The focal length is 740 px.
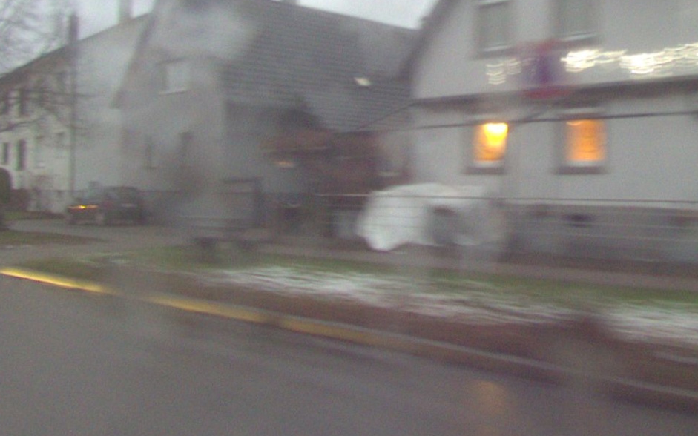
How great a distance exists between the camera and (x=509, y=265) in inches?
521

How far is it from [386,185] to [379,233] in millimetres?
3797

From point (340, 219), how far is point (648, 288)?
911 centimetres

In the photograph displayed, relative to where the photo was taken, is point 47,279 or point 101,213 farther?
point 101,213

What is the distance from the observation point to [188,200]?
27816 mm

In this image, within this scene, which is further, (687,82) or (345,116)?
(345,116)

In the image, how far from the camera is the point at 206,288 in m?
10.4

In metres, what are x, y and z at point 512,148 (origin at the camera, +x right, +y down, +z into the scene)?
(3.96, -1.63, 17.55)

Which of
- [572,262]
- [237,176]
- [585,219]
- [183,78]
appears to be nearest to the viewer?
[572,262]

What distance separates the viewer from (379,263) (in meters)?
13.4

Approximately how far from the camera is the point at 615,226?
1561 cm

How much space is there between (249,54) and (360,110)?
449 cm

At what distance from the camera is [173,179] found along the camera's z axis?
93.5ft

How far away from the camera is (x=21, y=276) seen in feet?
45.9

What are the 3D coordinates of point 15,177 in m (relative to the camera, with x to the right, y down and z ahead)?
(-17.63, -2.19, 42.86)

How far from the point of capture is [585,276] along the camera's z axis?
10933mm

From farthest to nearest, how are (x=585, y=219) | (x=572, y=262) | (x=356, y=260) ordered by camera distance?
(x=585, y=219) → (x=356, y=260) → (x=572, y=262)

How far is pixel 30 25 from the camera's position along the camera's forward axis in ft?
78.9

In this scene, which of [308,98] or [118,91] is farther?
[118,91]

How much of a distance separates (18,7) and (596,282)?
67.4 feet

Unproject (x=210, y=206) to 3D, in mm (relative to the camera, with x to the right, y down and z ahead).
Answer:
(-4711, -416, 26805)

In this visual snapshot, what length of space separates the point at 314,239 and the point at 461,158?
4242mm

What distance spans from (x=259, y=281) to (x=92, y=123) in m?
26.1
